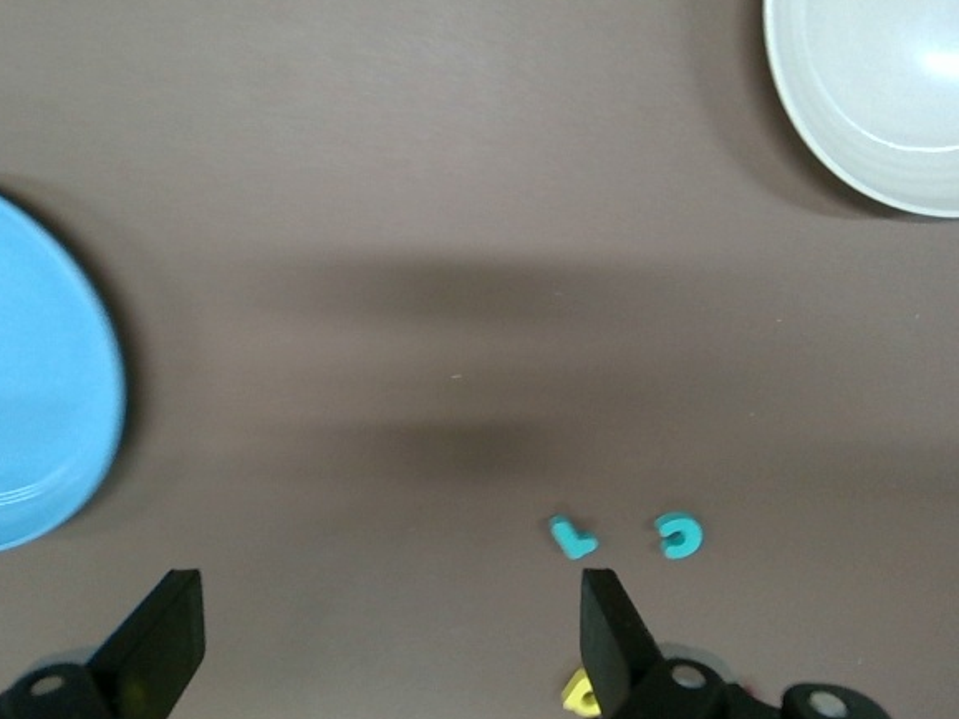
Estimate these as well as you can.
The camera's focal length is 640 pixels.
The round blue plate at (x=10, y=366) lies to the gripper's left.
To point right at the round blue plate, the image-frame shift for the gripper is up.
